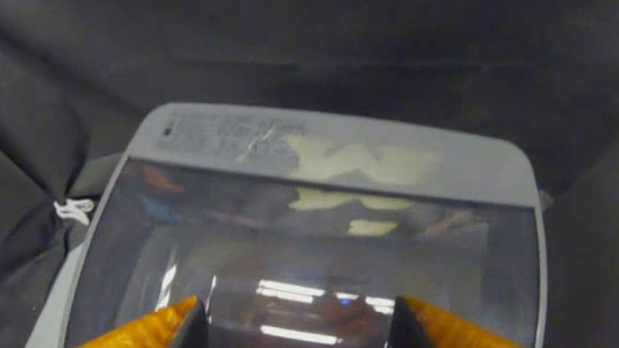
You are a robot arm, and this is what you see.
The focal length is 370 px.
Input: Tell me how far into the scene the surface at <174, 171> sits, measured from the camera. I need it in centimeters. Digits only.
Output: 28.7
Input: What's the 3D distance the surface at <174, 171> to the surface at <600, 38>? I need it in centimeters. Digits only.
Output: 66.0
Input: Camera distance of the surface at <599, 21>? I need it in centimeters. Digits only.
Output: 40.4
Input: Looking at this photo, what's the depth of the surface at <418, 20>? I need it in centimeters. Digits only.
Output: 47.8
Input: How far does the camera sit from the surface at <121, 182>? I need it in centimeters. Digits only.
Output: 29.0
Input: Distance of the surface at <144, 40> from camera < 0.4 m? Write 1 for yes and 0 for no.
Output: 0
